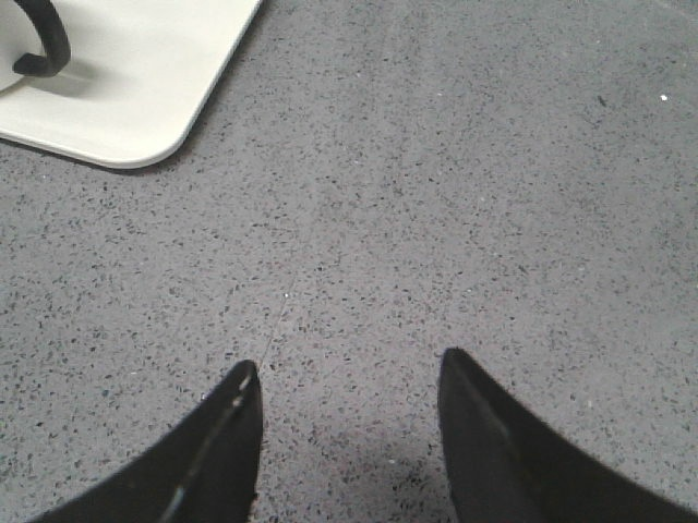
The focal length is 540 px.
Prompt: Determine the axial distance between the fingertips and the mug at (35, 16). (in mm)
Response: about 212 millimetres

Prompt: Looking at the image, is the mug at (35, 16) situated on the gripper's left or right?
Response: left

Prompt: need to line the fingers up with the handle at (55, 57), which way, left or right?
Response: left

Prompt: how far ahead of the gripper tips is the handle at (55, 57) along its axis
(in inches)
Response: about 8.9 inches

